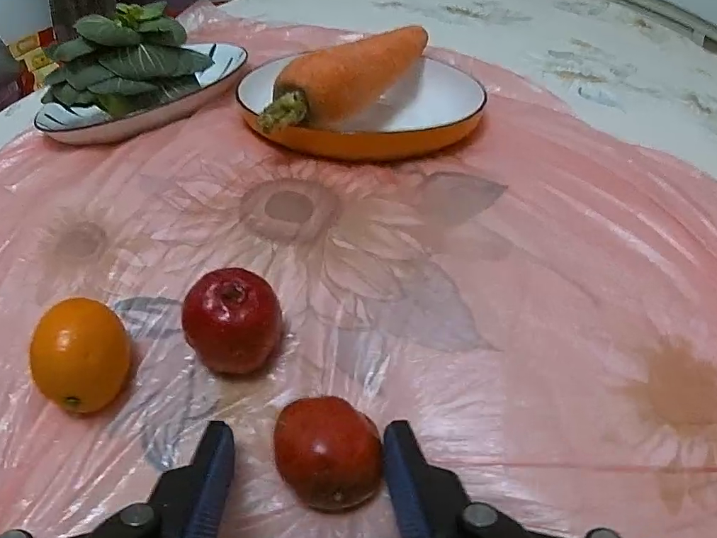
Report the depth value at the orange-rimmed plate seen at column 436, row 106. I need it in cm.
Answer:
25.5 centimeters
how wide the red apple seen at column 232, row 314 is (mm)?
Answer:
33 millimeters
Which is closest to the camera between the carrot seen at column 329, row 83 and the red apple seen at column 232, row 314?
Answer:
The red apple
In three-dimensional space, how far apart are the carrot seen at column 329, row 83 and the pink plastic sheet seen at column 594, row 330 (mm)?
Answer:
184 millimeters
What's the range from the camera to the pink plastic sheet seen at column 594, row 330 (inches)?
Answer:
5.7 inches
